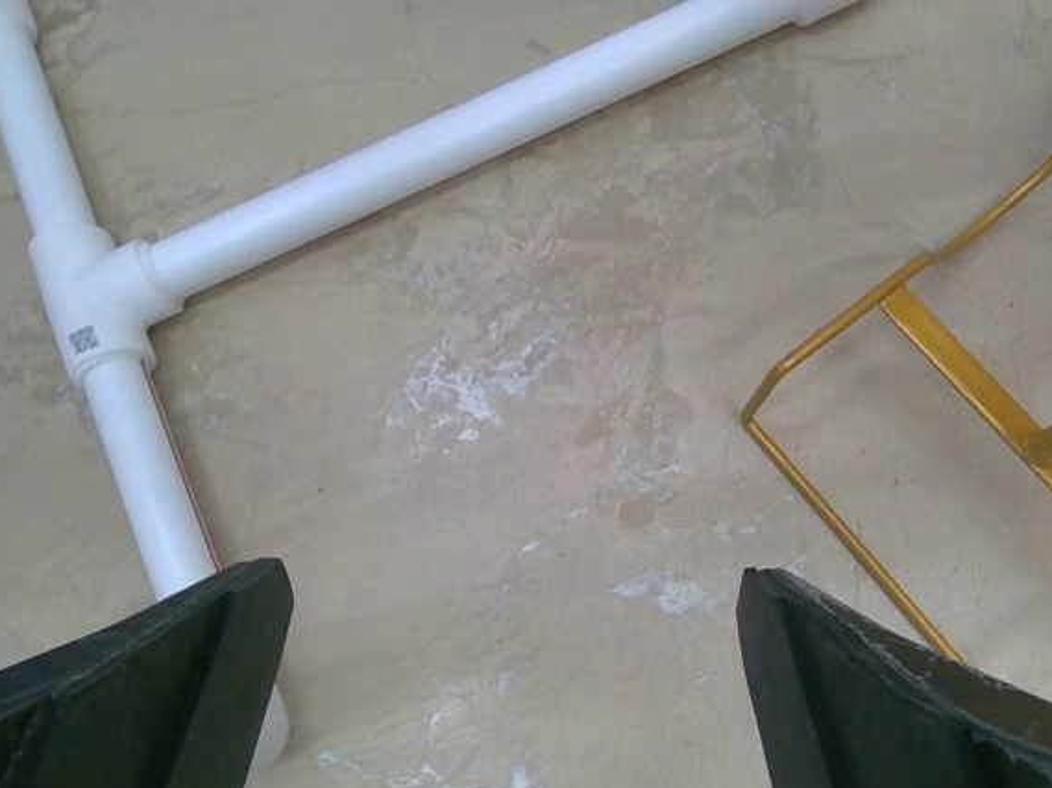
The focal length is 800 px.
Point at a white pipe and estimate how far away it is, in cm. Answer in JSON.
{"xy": [612, 69], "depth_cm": 33.3}
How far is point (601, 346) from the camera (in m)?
0.331
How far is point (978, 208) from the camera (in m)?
0.330
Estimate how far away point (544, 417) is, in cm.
32.7
